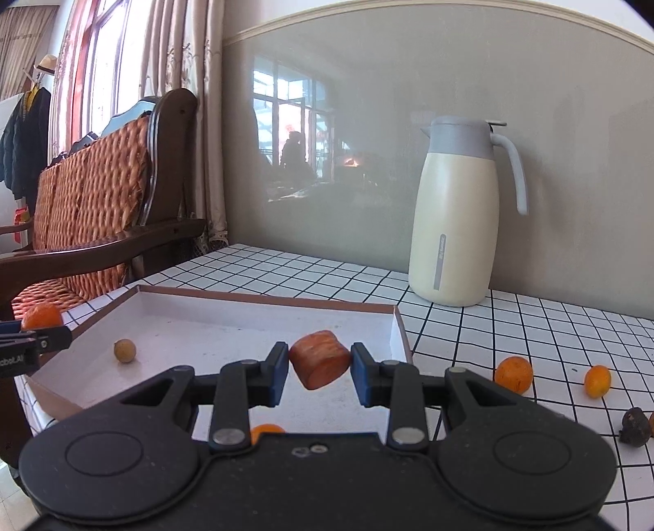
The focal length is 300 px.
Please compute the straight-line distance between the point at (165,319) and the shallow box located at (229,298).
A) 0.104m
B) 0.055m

A

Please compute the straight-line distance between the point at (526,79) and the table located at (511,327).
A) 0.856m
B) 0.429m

B

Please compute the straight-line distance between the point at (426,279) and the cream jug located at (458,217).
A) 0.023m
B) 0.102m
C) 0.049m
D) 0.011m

B

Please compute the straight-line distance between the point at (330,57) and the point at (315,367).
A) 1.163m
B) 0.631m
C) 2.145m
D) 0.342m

B

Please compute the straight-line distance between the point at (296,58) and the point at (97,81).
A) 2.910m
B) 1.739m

B

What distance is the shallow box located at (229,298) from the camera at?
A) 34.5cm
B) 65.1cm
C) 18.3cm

A

